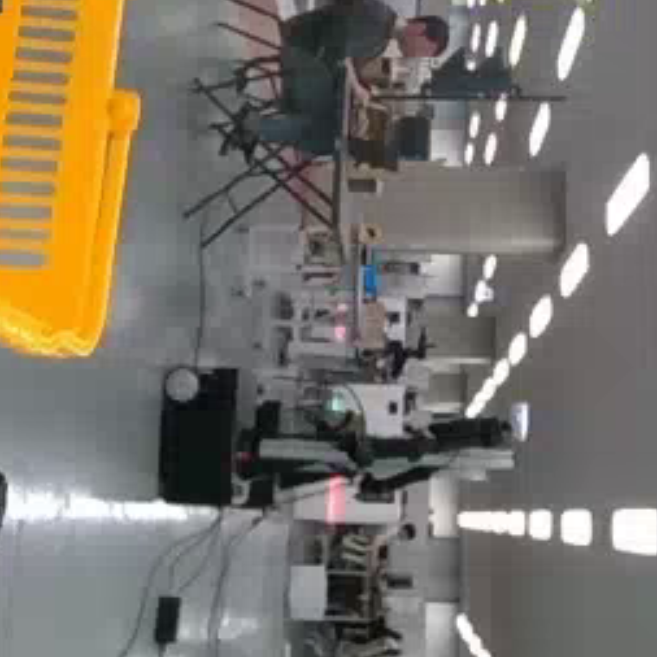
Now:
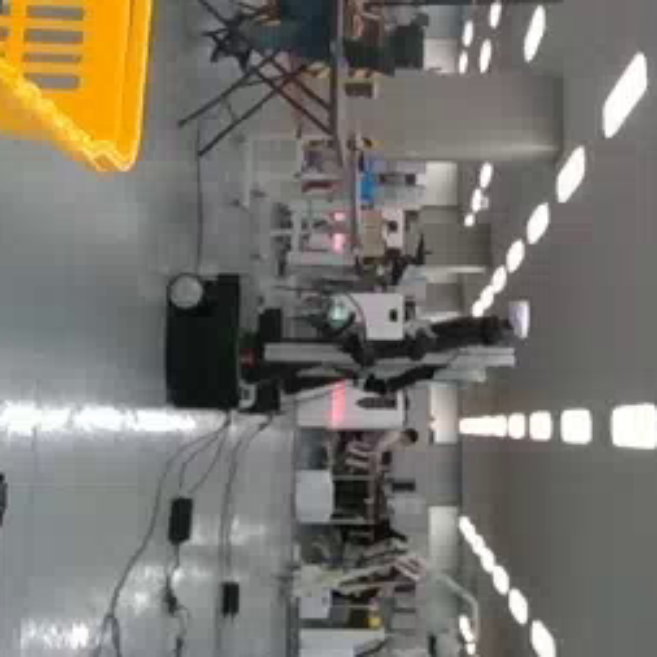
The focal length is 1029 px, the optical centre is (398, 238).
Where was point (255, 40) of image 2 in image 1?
[261, 133]
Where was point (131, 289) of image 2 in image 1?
[124, 382]
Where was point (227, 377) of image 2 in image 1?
[221, 473]
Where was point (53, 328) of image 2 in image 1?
[44, 424]
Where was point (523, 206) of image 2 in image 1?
[525, 300]
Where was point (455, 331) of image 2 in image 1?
[454, 433]
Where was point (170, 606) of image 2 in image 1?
out of view
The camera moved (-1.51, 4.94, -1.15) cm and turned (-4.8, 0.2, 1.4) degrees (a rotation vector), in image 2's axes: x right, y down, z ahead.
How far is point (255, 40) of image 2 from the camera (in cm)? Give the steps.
Same point in image 1: (261, 133)
Lens distortion: small
With the camera's turn undone = (261, 133) rotated by (4.8, -0.2, -1.4) degrees = (252, 48)
Shift in y = 48 - 40 = 8 px, too small to triangulate
Depth by eye ~ 501.3 cm
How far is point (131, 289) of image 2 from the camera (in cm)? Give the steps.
Same point in image 1: (124, 382)
Lens distortion: small
With the camera's turn undone = (124, 382) rotated by (4.8, -0.2, -1.4) degrees = (125, 302)
Shift in y = 302 - 289 = 13 px
Pixels from centre = 302 - 238 = 64 px
Depth = (focal length * move down - pixels from centre * move ahead) / shift = (1029 * 4.94 - 64 * (-1.15)) / 13 = (5083.26 - (-73.6)) / 13 = 5156.86 / 13 = 396.7 cm
